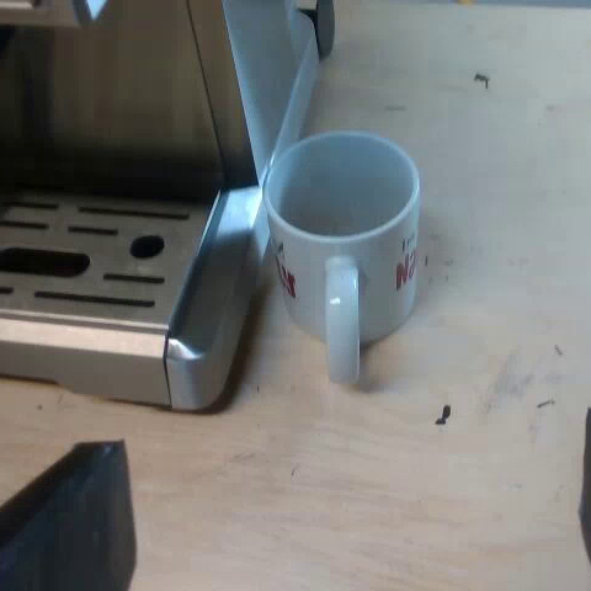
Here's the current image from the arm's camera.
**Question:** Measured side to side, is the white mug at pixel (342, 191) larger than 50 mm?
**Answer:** Yes.

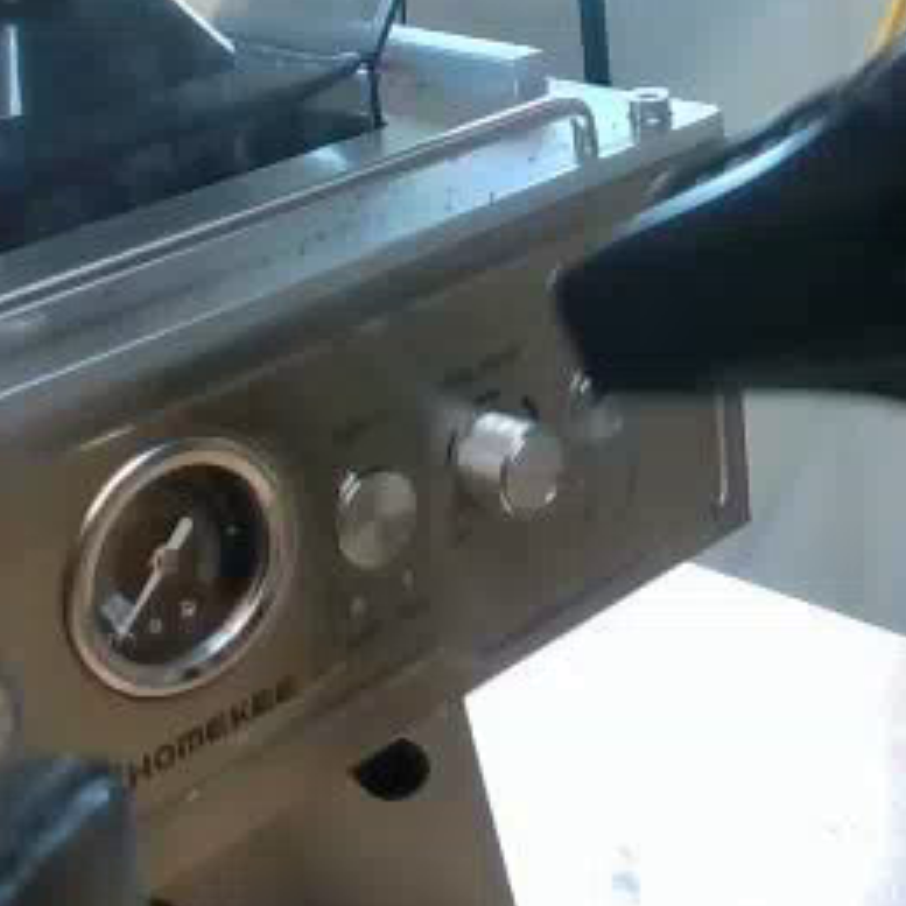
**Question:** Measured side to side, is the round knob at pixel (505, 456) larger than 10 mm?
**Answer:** Yes.

